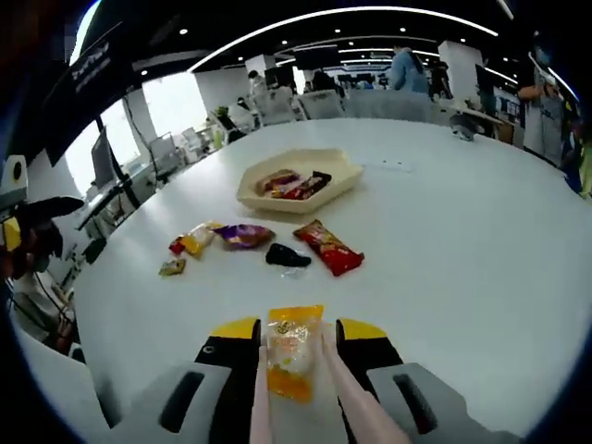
The purple packet at column 245, row 234 is roughly 3 centimeters across.
In this image, the depth of the black wrapper at column 287, row 255 is roughly 21 centimeters.
Looking at the red packet at column 328, row 247 and the purple packet at column 245, row 234, the one further back is the purple packet.
